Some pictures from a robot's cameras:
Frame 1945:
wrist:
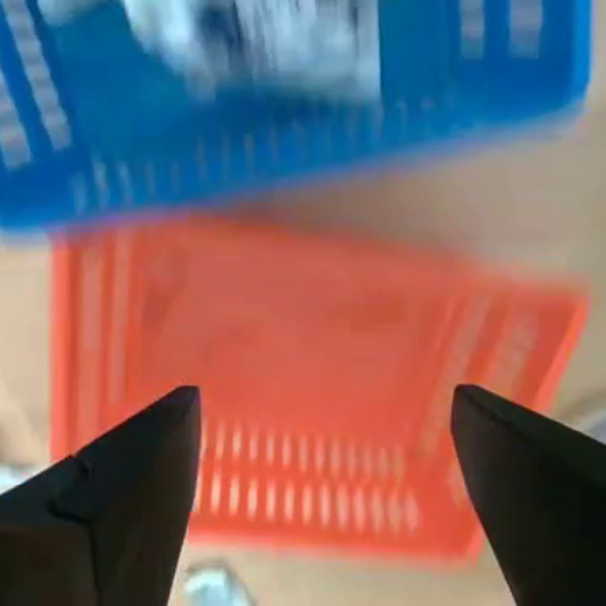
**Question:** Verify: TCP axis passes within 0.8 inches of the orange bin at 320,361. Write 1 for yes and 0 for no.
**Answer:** 0

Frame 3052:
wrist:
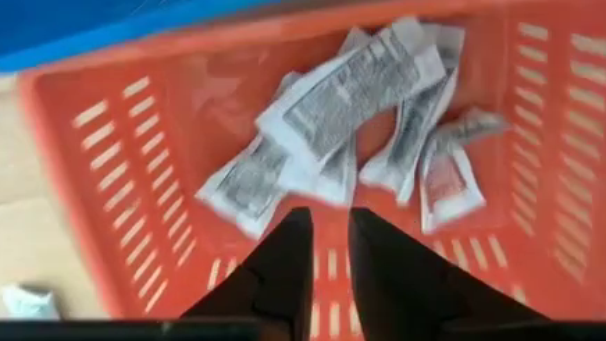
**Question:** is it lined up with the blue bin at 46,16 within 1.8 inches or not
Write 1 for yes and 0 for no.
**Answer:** 0

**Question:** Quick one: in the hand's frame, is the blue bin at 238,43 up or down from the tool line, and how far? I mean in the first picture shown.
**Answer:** up by 2.9 inches

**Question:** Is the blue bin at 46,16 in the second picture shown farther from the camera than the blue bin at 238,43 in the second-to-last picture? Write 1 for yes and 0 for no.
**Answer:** 0

